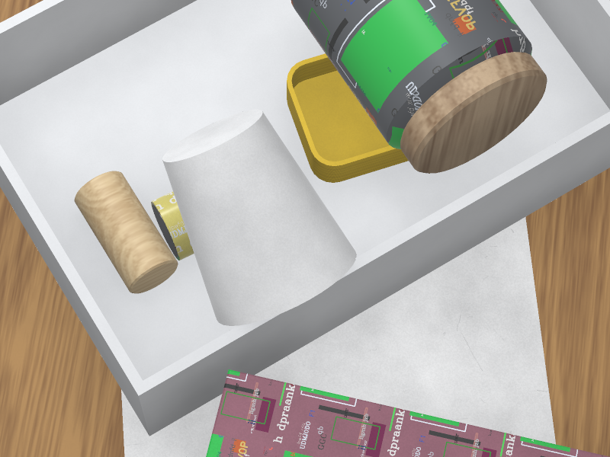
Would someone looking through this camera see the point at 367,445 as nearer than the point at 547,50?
Yes

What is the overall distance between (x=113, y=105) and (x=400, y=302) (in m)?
0.18

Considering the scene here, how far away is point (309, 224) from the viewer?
2.792 feet

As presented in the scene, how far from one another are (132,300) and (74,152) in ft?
0.29

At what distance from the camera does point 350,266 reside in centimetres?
86.3

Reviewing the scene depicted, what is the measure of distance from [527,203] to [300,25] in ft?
0.52

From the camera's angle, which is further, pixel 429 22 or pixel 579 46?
pixel 579 46

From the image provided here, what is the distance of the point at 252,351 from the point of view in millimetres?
889

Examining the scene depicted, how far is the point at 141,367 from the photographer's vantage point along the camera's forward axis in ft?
3.04

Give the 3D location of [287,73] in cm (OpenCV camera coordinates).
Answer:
(-0.9, -8.2, 98.4)

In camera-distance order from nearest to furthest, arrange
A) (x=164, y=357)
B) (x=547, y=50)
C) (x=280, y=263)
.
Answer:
(x=280, y=263), (x=164, y=357), (x=547, y=50)

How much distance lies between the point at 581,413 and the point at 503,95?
0.17 metres

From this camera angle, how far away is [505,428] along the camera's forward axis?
0.92 m

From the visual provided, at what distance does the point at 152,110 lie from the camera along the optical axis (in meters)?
0.97

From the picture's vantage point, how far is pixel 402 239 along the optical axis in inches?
34.44

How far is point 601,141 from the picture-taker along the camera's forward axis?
91.6cm

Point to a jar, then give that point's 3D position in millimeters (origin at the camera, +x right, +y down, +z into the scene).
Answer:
(431, 71), at (60, -74, 871)

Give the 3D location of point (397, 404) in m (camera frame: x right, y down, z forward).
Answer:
(0.046, 0.088, 0.924)
